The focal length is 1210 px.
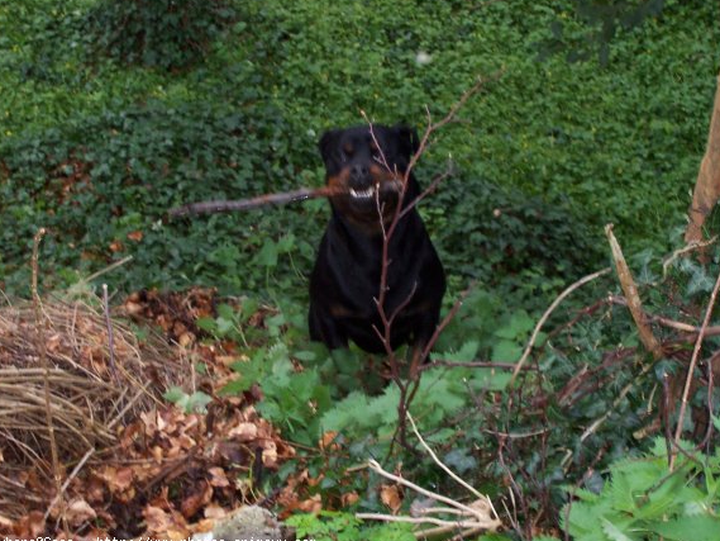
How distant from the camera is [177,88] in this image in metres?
10.1

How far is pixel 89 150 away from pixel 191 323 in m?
2.77

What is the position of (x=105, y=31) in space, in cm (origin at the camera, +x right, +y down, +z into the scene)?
(-225, -211, 1070)

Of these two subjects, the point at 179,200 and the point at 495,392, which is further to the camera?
the point at 179,200

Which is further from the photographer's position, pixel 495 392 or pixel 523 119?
pixel 523 119

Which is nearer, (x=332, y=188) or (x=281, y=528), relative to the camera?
(x=281, y=528)

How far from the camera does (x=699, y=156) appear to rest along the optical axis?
9760 mm

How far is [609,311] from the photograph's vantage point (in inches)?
167

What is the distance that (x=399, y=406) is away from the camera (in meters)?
3.99

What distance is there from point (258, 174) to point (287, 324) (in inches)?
93.6

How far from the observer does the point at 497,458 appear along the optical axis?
3.85 m

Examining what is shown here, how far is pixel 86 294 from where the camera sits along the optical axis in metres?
5.86

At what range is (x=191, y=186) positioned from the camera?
8416 millimetres

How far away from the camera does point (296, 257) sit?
25.0 ft

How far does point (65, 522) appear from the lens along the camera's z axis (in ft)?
12.5

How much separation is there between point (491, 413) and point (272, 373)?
1.24 m

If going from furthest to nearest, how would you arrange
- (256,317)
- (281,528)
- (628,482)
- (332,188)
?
(256,317)
(332,188)
(281,528)
(628,482)

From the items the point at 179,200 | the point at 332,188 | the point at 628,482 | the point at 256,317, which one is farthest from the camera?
the point at 179,200

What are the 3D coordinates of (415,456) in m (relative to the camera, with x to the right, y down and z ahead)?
(0.19, 0.63, 4.10)

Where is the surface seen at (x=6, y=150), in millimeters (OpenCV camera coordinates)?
(-2599, -885, 8913)

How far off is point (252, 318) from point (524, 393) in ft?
8.38

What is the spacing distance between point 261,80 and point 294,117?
2.34 feet

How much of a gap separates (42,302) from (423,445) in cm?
238
